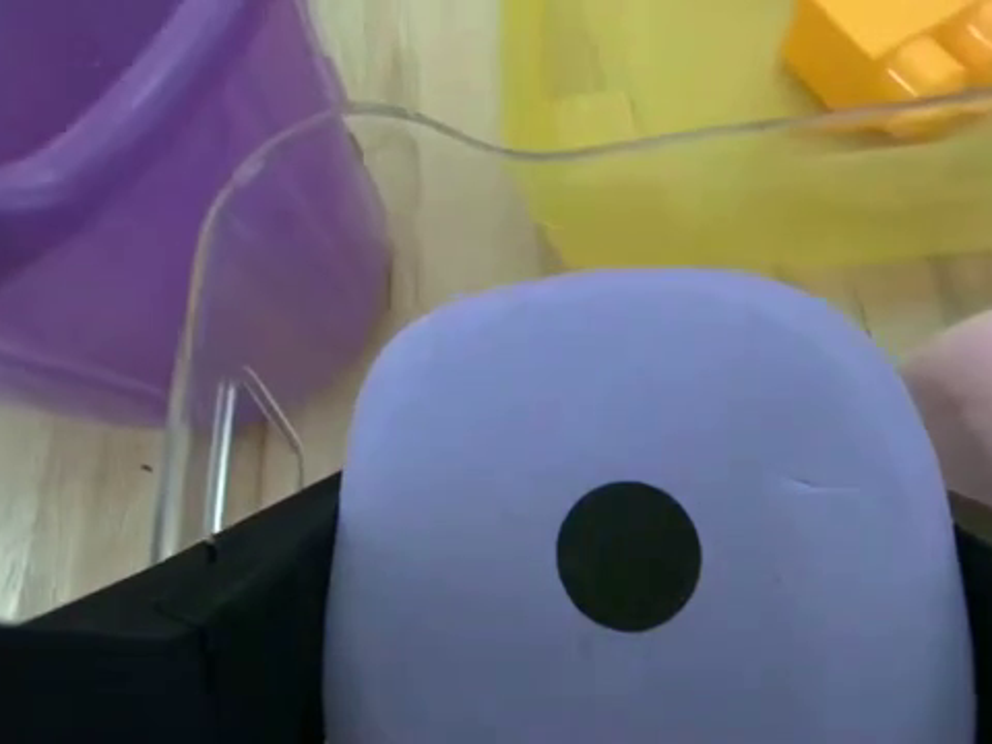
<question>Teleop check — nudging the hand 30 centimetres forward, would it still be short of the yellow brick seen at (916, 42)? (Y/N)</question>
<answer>N</answer>
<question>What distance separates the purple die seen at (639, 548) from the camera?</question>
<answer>7.5 centimetres</answer>
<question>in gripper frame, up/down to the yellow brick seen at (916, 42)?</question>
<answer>8.0 centimetres up</answer>
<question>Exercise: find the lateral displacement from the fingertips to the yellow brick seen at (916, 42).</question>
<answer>10.0 centimetres right</answer>
